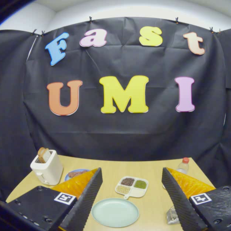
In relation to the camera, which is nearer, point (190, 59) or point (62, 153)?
point (190, 59)

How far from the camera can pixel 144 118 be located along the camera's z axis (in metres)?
0.84

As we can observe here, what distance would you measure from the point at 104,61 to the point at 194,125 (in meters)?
0.90

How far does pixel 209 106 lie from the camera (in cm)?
73.5

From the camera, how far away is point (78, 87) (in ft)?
2.74

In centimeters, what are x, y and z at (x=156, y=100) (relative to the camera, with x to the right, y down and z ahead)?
(29.1, -12.2, 81.1)

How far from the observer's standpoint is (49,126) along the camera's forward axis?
89.5cm

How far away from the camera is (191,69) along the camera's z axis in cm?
72.9

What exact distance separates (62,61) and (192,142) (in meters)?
1.32

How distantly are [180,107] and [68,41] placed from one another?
44.93 inches

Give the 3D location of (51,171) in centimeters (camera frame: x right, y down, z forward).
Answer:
(-34.8, 31.8, 48.4)

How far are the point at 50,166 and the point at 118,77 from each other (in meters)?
0.77

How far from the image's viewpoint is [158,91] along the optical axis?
800 millimetres

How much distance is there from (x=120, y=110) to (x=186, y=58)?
2.348 feet

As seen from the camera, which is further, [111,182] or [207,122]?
[207,122]

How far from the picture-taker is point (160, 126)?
0.83m

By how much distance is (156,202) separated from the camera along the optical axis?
0.38 metres

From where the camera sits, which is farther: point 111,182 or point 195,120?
point 195,120

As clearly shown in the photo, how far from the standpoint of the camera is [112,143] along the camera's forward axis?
0.89 metres

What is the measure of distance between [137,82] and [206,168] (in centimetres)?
111.7

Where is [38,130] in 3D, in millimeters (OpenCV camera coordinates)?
(-701, 139, 898)
